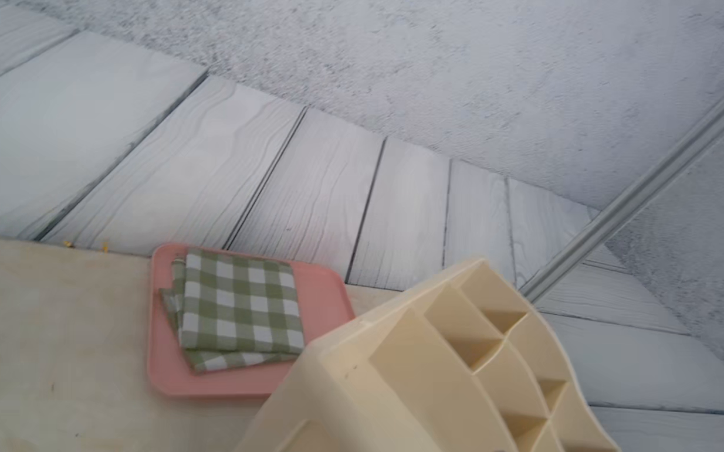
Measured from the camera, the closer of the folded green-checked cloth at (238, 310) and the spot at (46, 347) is the spot at (46, 347).
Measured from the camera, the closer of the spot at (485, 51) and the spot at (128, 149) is the spot at (128, 149).
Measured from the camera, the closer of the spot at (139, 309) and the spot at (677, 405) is the spot at (139, 309).
